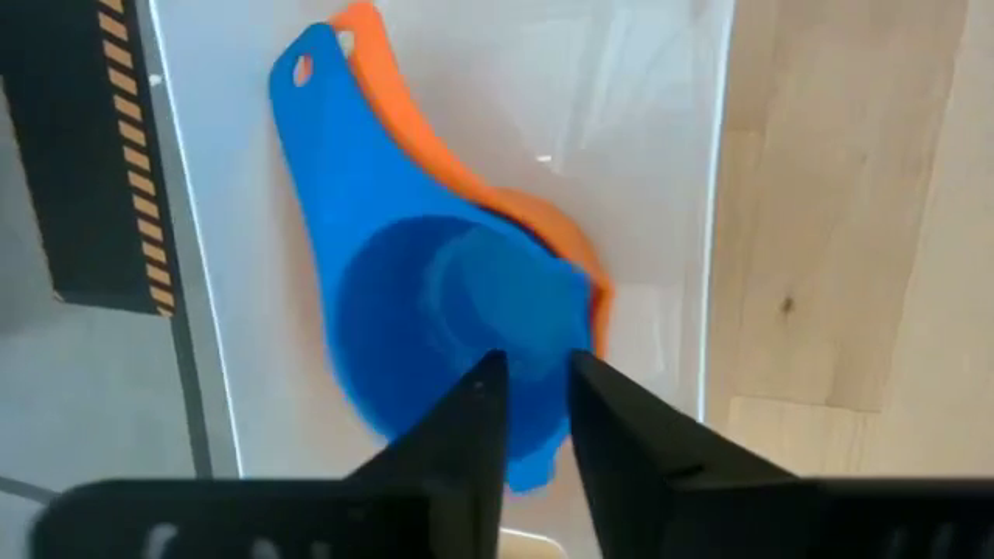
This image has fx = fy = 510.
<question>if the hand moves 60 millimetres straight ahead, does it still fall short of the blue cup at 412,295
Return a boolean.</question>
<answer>False</answer>
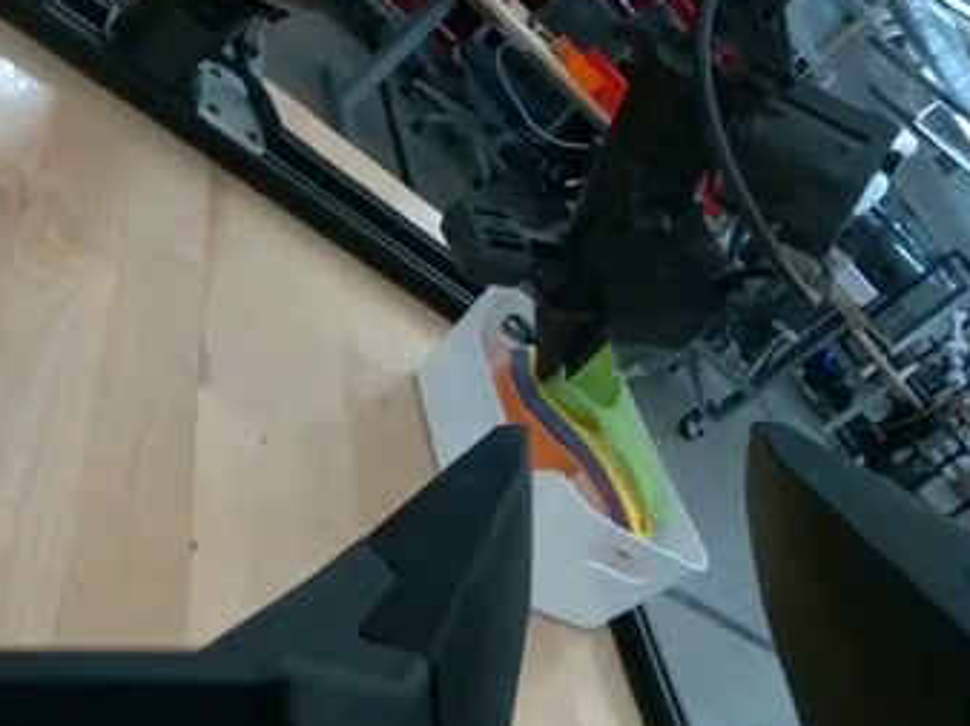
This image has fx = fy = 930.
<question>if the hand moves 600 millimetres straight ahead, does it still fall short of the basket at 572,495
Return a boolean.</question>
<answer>False</answer>
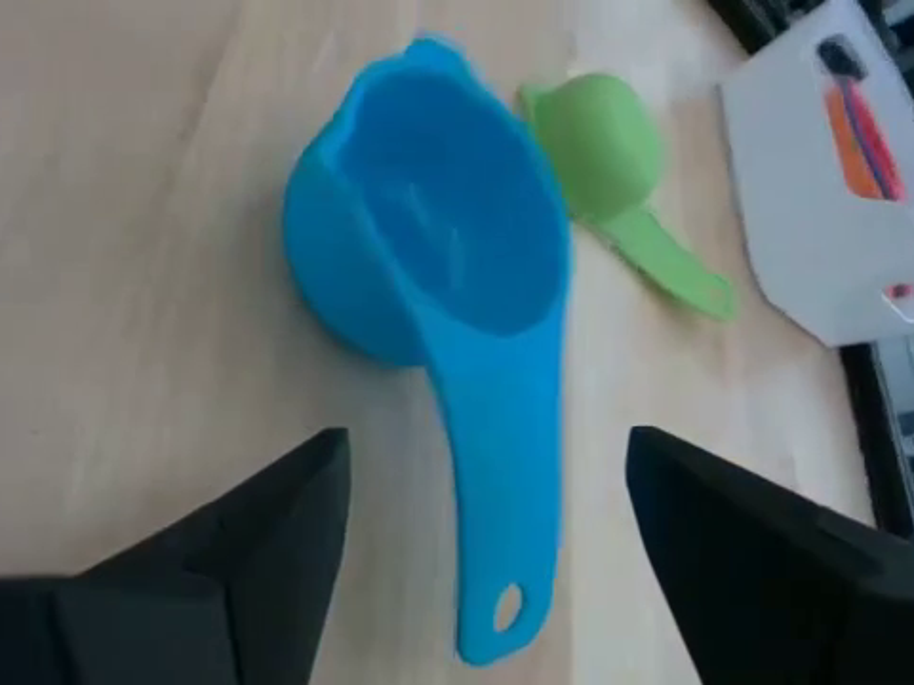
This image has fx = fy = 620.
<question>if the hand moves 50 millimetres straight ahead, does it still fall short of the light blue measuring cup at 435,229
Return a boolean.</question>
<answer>True</answer>
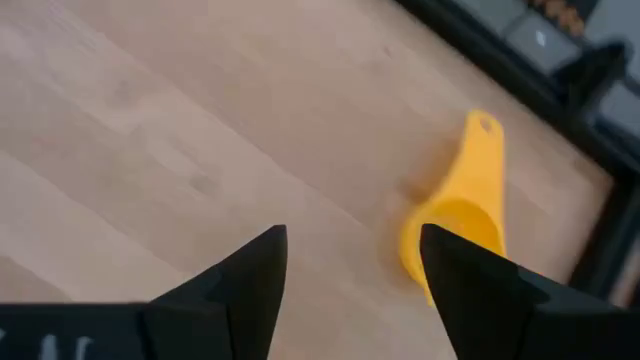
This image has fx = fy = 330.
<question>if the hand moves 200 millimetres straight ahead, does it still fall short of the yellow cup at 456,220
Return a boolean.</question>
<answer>False</answer>
